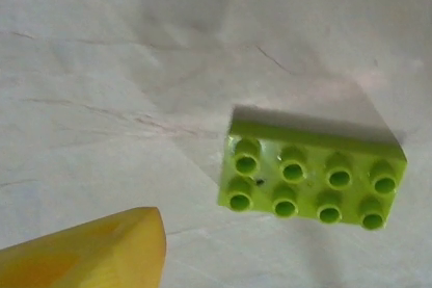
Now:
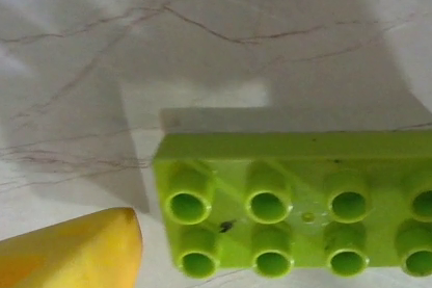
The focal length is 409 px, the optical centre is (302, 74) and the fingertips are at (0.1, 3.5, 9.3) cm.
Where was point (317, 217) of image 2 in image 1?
[316, 185]
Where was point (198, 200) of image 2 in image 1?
[254, 161]
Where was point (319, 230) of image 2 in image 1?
[315, 193]
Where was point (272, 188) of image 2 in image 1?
[299, 161]
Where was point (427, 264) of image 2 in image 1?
[375, 222]
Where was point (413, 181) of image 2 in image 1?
[377, 171]
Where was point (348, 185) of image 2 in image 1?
[342, 167]
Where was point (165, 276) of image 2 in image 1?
[206, 212]
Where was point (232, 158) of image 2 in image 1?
[276, 141]
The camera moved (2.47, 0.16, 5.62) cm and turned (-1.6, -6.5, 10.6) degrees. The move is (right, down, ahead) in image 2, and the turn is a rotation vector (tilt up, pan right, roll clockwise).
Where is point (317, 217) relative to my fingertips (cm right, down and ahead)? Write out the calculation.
Same point in image 1: (316, 185)
Lens distortion: small
Without the rotation = (316, 185) rotated by (1.6, 6.5, -10.6) degrees = (382, 165)
Disparity in x = 382 - 317 = 65 px
Pixels from centre = 382 - 302 = 80 px
Depth = (focal length * move right - pixels from centre * move ahead) / disparity = (409 * 2.47 - 80 * 5.62) / 65 = (1010.23 - 449.6) / 65 = 560.63 / 65 = 8.6 cm
Right of the camera = (x - centre x) * depth / focal length = (317 - 302) * 8.6 / 409 = 0.3 cm
Down from the camera = (y - centre y) * depth / focal length = (217 - 74) * 8.6 / 409 = 3.0 cm
From the fingertips = (right, down, depth) - fingertips = (0.3, 3.0, 8.6) - (0.1, 3.5, 9.3) = (0.2, -0.5, -0.7) cm
Would the fingertips close on that exact spot? yes
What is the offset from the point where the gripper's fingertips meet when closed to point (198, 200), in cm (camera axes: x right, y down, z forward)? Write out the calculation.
Same point in image 1: (254, 161)
Lens distortion: small
Without the rotation = (254, 161) rotated by (1.6, 6.5, -10.6) degrees = (316, 152)
Disparity in x = 316 - 198 = 118 px
Pixels from centre = 316 - 302 = 14 px
Depth = (focal length * move right - pixels from centre * move ahead) / disparity = (409 * 2.47 - 14 * 5.62) / 118 = (1010.23 - 78.68) / 118 = 931.55 / 118 = 7.9 cm
Right of the camera = (x - centre x) * depth / focal length = (198 - 302) * 7.9 / 409 = -2.0 cm
Down from the camera = (y - centre y) * depth / focal length = (200 - 74) * 7.9 / 409 = 2.4 cm
From the fingertips = (right, down, depth) - fingertips = (-2.0, 2.4, 7.9) - (0.1, 3.5, 9.3) = (-2.1, -1.1, -1.4) cm
Would the fingertips close on that exact spot? maybe
